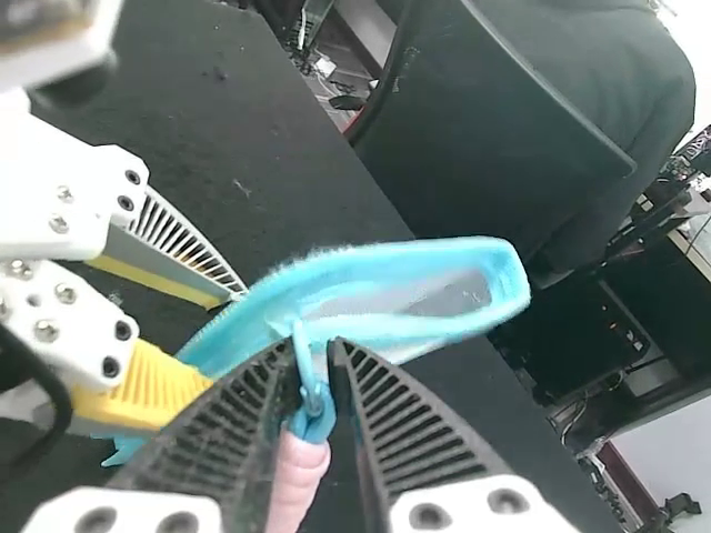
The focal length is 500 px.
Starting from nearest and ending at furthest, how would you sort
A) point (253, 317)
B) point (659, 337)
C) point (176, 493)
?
point (176, 493) → point (253, 317) → point (659, 337)

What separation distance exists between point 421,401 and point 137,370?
83mm

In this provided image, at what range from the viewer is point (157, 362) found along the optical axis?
5.81 inches

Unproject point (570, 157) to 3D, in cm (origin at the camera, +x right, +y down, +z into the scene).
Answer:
(27.0, -12.5, 61.9)

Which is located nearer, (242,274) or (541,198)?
(242,274)

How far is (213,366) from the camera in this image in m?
0.188

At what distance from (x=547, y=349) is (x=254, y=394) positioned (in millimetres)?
1392

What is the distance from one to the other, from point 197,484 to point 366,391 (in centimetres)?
3.9

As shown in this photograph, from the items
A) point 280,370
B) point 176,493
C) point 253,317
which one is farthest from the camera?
point 253,317

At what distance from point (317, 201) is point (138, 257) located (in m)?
0.316

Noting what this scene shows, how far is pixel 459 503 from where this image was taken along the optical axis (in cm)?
7.6

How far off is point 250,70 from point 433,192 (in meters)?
0.324

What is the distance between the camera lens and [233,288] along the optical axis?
0.241 metres

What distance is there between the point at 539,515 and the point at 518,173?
647 mm

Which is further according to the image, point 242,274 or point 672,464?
point 672,464

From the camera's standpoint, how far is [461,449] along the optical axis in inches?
3.55

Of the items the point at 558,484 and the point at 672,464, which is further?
the point at 672,464

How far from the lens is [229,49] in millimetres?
591

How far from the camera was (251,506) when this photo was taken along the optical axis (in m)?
0.087

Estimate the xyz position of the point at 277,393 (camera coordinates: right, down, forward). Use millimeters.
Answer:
(-16, 30, 111)

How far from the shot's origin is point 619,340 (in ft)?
4.119

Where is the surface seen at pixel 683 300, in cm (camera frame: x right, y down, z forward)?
(83.7, 10.3, 126.6)

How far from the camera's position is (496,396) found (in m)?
0.464
